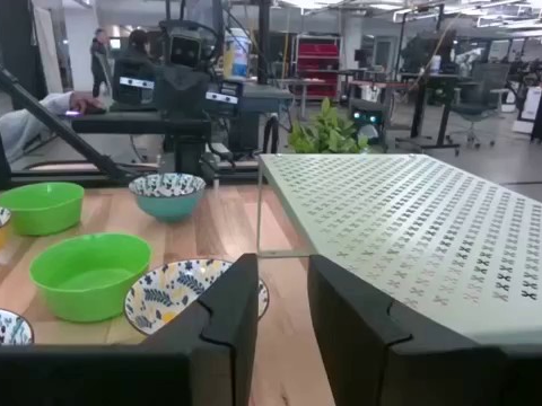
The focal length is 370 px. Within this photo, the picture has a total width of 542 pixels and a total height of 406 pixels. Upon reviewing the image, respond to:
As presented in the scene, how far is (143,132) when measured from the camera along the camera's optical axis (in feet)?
3.779

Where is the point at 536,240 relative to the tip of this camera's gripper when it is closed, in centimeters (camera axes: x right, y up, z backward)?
(17.1, -0.5, -14.1)

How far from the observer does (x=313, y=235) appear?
23.3 centimetres

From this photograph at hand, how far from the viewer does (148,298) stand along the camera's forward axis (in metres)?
0.342

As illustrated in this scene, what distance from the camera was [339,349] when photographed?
8.0 cm

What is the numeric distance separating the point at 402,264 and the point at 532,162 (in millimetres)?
4714

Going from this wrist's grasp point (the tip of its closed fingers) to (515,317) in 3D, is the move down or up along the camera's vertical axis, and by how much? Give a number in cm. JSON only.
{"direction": "down", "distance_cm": 3.2}

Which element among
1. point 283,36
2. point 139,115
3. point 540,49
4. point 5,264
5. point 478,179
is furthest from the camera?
point 540,49

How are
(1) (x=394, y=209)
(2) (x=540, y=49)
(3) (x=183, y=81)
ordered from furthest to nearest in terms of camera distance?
1. (2) (x=540, y=49)
2. (3) (x=183, y=81)
3. (1) (x=394, y=209)

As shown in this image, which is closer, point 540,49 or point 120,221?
point 120,221

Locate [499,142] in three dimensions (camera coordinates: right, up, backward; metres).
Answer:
(2.946, 0.781, -4.915)

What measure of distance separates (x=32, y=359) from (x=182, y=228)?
53.4 cm

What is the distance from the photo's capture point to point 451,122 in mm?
4893

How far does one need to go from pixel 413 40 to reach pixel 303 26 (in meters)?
1.180

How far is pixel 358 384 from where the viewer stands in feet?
0.232

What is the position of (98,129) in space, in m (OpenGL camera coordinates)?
(-0.546, 0.234, -1.122)

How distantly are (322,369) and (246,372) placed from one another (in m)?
0.263

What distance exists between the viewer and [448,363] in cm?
4.4

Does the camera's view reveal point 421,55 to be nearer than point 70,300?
No

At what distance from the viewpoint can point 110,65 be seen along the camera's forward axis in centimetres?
53.2

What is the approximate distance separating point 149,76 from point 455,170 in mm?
418

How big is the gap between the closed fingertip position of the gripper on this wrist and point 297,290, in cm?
32.4

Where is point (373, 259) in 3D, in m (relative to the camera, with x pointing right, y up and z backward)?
(0.056, -0.032, -0.208)

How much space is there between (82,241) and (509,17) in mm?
5417

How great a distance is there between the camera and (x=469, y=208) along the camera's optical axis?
30.1 cm

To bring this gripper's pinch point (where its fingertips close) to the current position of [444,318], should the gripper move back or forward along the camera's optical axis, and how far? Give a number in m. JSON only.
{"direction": "forward", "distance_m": 0.055}

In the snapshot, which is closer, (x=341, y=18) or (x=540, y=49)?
(x=341, y=18)
